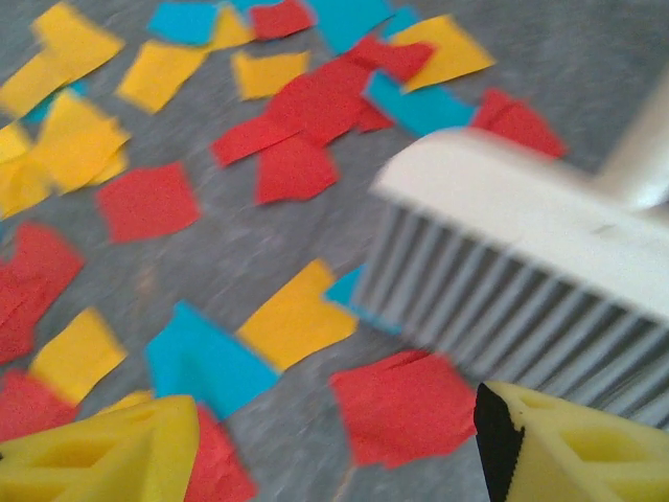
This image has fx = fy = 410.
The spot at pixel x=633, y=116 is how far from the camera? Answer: 28.6 cm
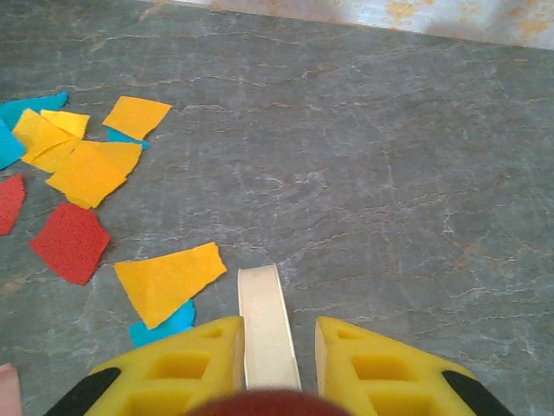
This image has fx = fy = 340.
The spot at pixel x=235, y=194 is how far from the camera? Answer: 29.3 cm
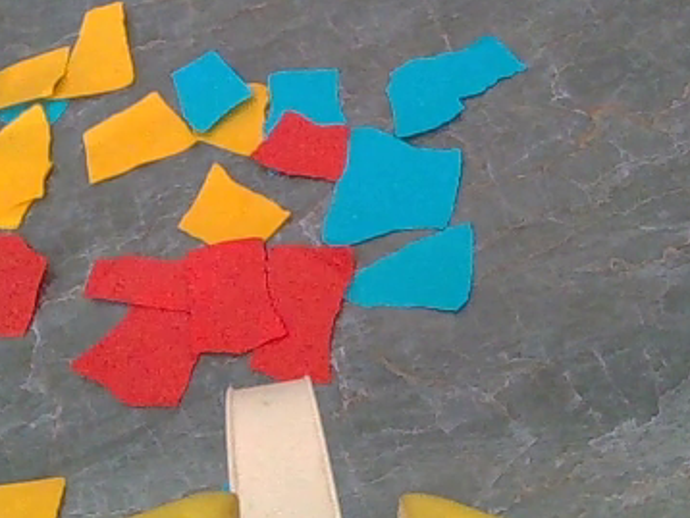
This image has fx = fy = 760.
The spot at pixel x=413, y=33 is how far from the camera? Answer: 41.8 cm
